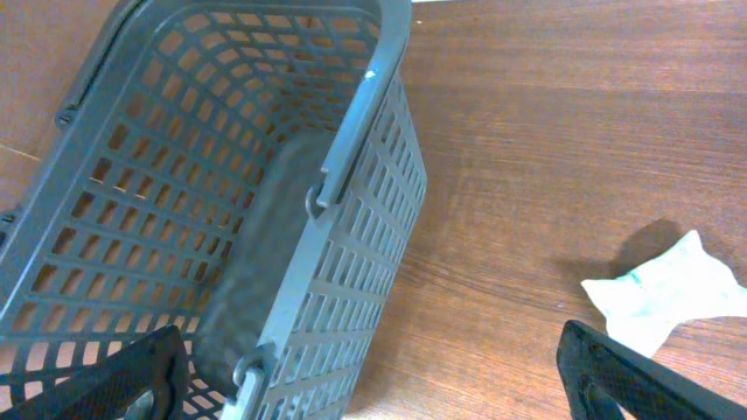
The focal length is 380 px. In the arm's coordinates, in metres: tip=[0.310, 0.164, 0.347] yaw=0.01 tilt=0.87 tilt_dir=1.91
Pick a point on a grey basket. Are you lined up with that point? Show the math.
Grey basket: pixel (216, 79)
Going straight down, the gripper lands at: (494, 349)
Gap right in the picture: about -0.254 m
Gap up in the picture: about 0.281 m
Picture right, in the arm's axes = (cos(yaw), sin(yaw)) = (cos(0.01), sin(0.01)) = (1.000, 0.010)
Picture up, in the arm's axes = (-sin(yaw), cos(yaw)) = (-0.010, 1.000)
Move = gap right * picture right + gap up * picture up = -0.254 * (1.000, 0.010) + 0.281 * (-0.010, 1.000) = (-0.257, 0.278) m
New position = tip + move = (0.310, 0.164) + (-0.257, 0.278) = (0.053, 0.442) m
Distance to move = sqrt((-0.257)^2 + 0.278^2) = 0.379 m
Lined up (within 0.02 m)? 0.379 >= 0.02, so no
